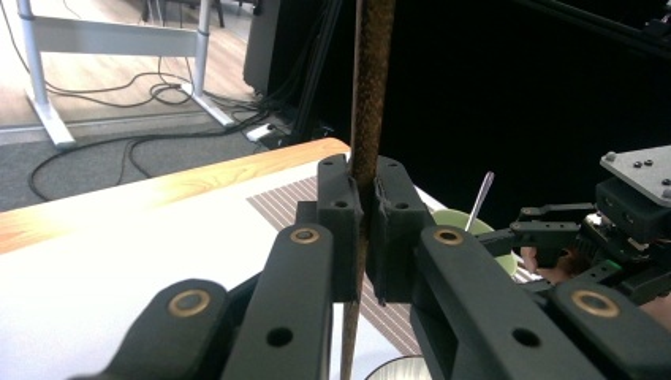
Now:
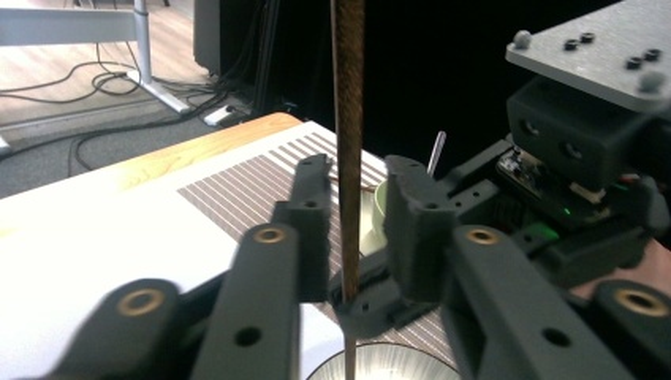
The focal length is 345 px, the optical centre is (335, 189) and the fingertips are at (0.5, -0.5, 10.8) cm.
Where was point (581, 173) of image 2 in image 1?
[633, 232]
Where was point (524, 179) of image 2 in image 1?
[600, 230]
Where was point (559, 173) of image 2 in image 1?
[621, 230]
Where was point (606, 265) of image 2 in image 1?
[651, 293]
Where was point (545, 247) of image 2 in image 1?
[619, 280]
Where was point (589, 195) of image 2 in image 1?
[638, 246]
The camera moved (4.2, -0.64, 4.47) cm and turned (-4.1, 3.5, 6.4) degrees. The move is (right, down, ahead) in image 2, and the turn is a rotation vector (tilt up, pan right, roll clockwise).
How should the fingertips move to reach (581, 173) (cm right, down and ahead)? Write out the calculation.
Same point in image 1: (633, 232)
Lens distortion: small, but the parallax is too slight for a reliable depth
Depth ~ 13.0 cm
Right of the camera = (x - centre x) * depth / focal length = (581 - 335) * 13.0 / 345 = 9.3 cm
Down from the camera = (y - centre y) * depth / focal length = (173 - 189) * 13.0 / 345 = -0.6 cm
From the fingertips = (right, down, depth) - fingertips = (9.3, -0.6, 13.0) - (0.5, -0.5, 10.8) = (8.8, -0.1, 2.2) cm
Between the fingers? no
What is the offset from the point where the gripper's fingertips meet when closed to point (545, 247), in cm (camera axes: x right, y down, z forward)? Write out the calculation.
Same point in image 1: (619, 280)
Lens distortion: too large to triangulate
Depth ~ 13.1 cm
Right of the camera = (x - centre x) * depth / focal length = (545 - 335) * 13.1 / 345 = 8.0 cm
Down from the camera = (y - centre y) * depth / focal length = (247 - 189) * 13.1 / 345 = 2.2 cm
From the fingertips = (right, down, depth) - fingertips = (8.0, 2.2, 13.1) - (0.5, -0.5, 10.8) = (7.5, 2.7, 2.3) cm
Between the fingers? no
